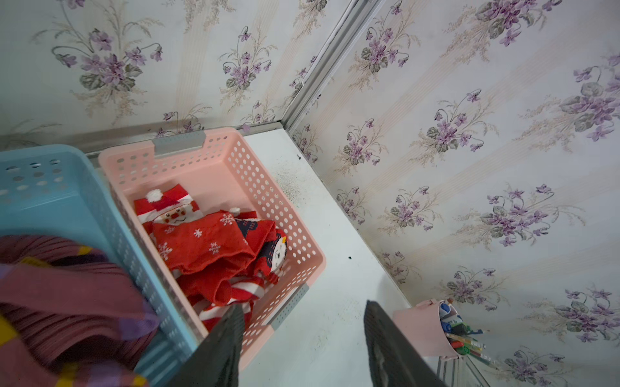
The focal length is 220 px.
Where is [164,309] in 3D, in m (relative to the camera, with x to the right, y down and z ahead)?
(-0.154, 0.122, 0.237)

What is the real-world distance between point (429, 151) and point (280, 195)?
1.214ft

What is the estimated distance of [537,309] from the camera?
487 mm

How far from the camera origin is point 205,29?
0.331m

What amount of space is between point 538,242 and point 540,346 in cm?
25.1

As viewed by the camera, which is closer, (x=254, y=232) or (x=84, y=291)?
(x=84, y=291)

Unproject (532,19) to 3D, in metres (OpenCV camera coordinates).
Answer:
(0.383, -0.270, 0.366)

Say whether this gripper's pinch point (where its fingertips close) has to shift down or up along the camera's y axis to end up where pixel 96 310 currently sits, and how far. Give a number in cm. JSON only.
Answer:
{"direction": "down", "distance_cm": 6.0}

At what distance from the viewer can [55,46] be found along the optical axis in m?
0.237

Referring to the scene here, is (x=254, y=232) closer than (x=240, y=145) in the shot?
Yes

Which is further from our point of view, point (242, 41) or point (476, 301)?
point (476, 301)

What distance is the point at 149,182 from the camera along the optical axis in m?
0.348

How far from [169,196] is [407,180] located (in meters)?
0.528

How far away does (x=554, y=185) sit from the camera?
1.357 ft

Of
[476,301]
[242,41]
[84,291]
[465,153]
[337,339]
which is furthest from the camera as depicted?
[476,301]

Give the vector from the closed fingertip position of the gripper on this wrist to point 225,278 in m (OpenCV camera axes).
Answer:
(-0.106, 0.059, 0.192)

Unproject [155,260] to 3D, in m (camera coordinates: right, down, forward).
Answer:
(-0.168, 0.073, 0.243)

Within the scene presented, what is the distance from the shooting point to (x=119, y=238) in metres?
0.260

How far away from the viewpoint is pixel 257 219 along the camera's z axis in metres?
0.373

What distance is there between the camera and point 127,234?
240mm

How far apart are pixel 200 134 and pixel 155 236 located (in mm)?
161

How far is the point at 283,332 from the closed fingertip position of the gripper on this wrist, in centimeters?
32.2

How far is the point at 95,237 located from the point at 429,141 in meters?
0.630

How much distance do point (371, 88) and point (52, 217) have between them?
61.4cm

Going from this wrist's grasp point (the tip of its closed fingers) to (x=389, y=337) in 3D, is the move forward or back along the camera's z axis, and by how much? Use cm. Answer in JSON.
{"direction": "back", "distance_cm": 2.3}

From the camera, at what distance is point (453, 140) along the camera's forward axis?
1.578 feet

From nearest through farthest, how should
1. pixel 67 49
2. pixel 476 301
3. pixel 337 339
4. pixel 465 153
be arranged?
pixel 67 49
pixel 337 339
pixel 465 153
pixel 476 301
